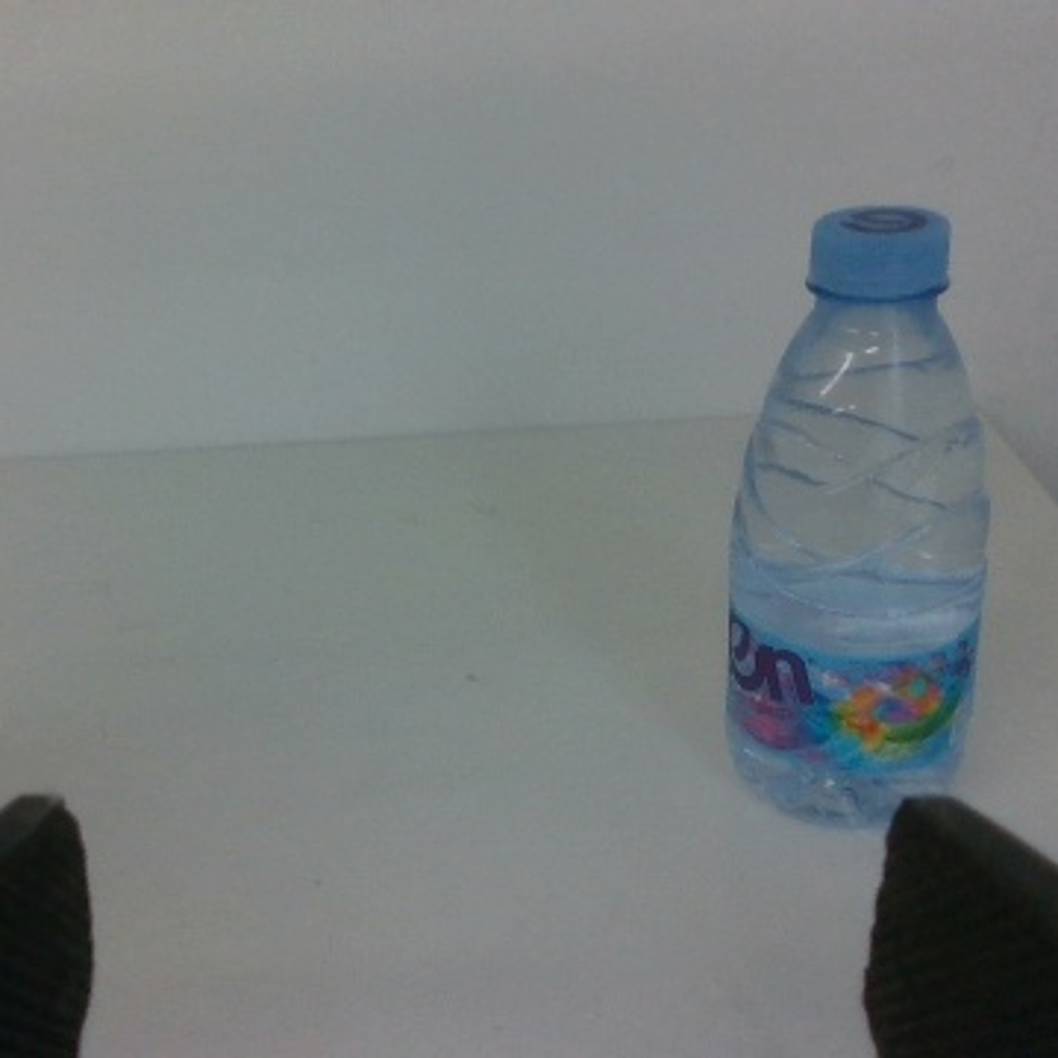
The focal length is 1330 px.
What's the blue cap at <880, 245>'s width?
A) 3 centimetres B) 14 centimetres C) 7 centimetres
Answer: A)
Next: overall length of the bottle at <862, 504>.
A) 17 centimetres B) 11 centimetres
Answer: A)
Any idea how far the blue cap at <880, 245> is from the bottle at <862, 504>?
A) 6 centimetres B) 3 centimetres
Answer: A)
